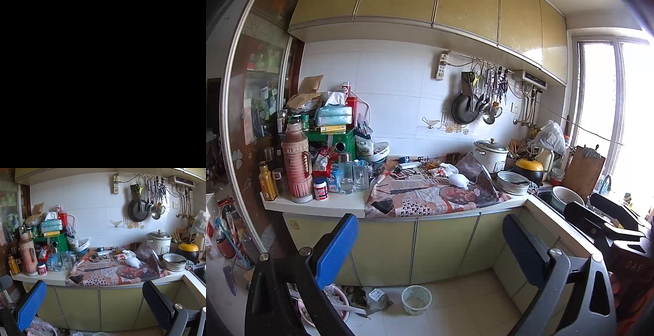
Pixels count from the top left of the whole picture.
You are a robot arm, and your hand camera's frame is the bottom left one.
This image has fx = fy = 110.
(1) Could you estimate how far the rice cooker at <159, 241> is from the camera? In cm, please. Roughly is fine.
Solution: 86 cm.
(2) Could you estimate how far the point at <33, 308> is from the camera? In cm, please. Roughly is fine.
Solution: 8 cm.
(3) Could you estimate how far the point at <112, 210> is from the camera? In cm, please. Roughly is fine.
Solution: 105 cm.
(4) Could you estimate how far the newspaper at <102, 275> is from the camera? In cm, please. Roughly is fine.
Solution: 74 cm.
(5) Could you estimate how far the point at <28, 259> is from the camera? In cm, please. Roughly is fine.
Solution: 67 cm.
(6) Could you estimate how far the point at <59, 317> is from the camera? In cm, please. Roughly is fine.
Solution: 87 cm.
